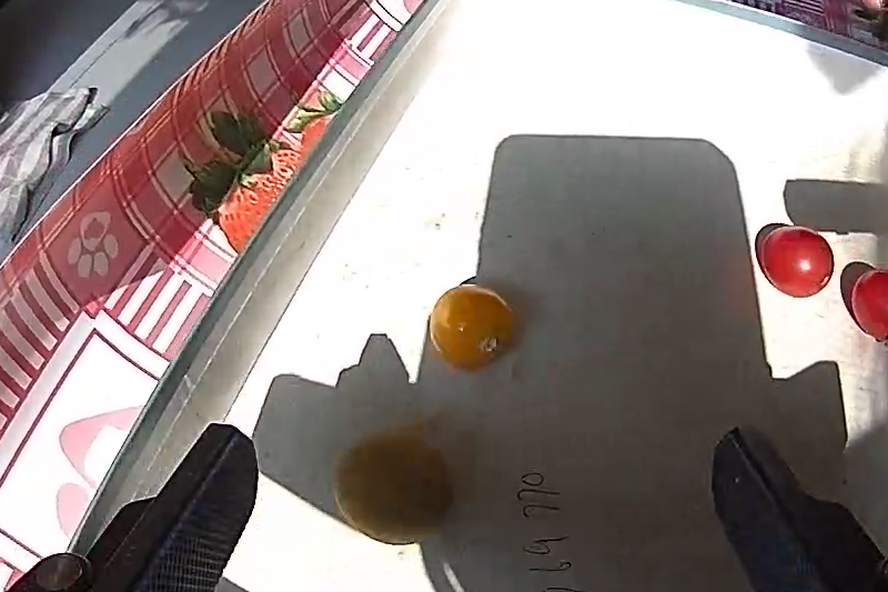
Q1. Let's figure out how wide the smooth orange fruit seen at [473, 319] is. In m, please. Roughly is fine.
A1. 0.02

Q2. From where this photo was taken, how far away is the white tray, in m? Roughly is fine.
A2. 0.24

